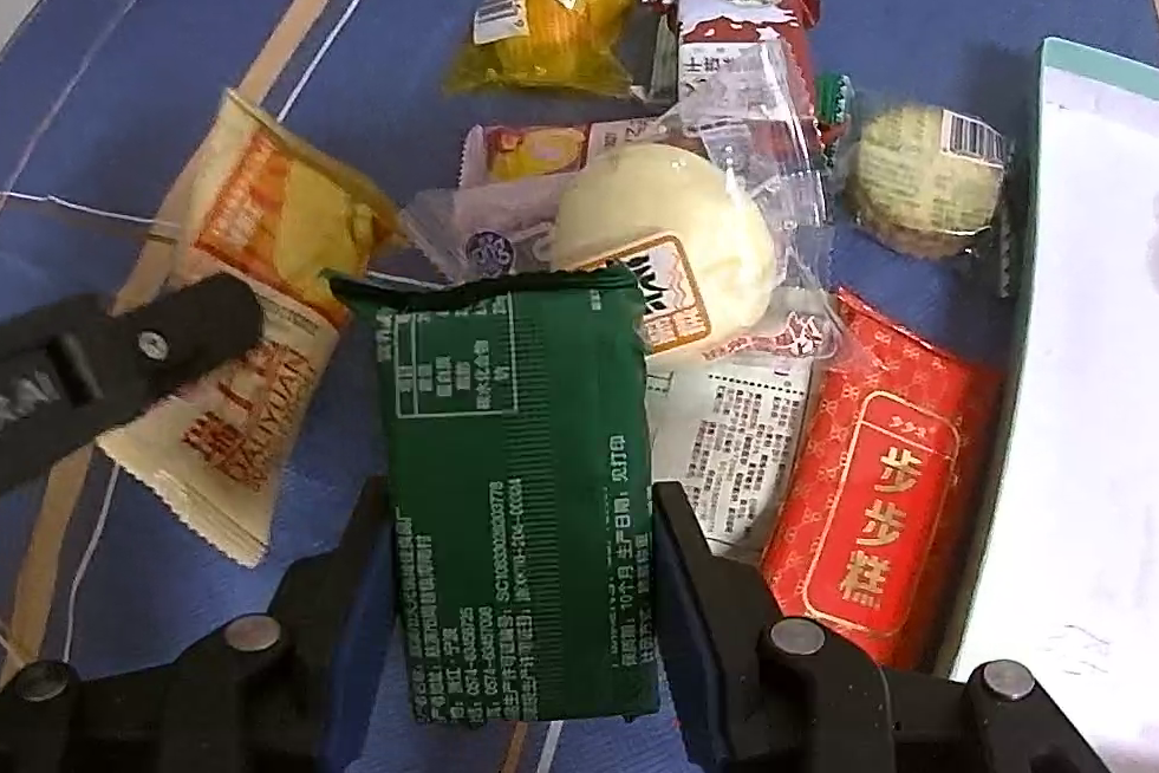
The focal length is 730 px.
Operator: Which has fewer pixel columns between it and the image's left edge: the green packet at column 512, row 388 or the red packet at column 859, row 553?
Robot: The green packet
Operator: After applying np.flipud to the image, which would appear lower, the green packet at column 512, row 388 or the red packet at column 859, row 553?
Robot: The green packet
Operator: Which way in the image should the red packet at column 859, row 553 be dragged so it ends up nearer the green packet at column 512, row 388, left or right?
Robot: Left
